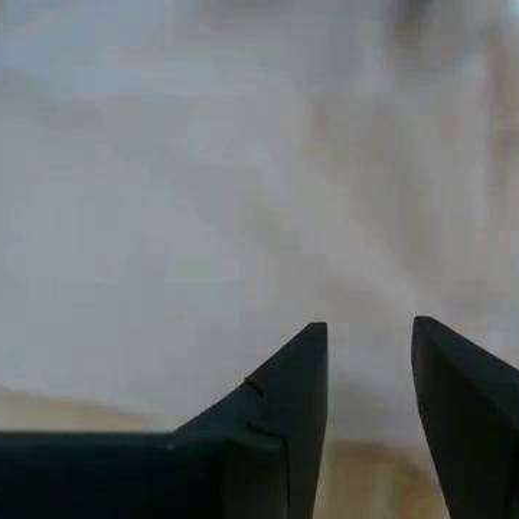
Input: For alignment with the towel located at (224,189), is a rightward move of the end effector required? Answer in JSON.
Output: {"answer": false}
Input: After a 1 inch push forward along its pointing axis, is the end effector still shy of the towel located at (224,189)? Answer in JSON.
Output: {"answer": true}
